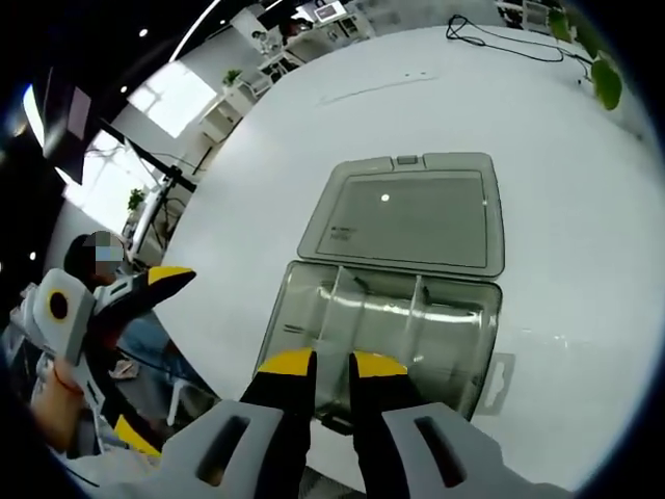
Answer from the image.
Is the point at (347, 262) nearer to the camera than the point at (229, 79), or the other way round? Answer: point at (347, 262)
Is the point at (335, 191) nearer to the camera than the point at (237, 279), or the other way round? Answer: point at (335, 191)
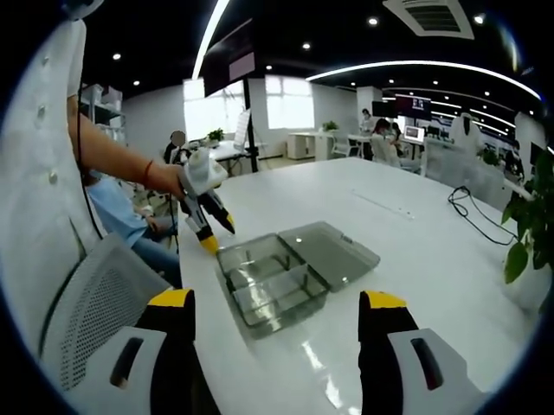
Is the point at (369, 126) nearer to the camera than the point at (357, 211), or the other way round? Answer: point at (357, 211)
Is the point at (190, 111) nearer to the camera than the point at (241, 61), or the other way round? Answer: point at (241, 61)
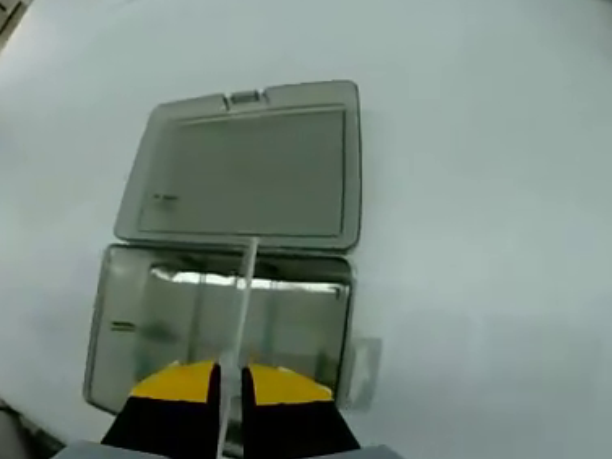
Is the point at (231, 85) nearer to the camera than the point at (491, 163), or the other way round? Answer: point at (491, 163)
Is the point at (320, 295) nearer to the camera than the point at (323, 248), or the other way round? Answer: point at (323, 248)
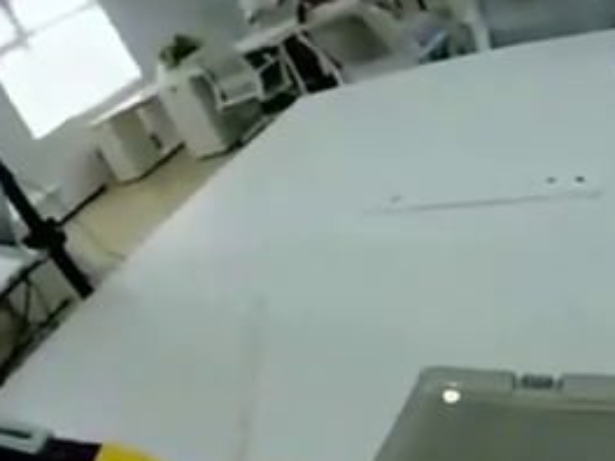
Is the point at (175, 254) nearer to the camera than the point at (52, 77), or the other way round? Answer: point at (175, 254)
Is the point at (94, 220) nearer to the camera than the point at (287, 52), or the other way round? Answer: point at (287, 52)
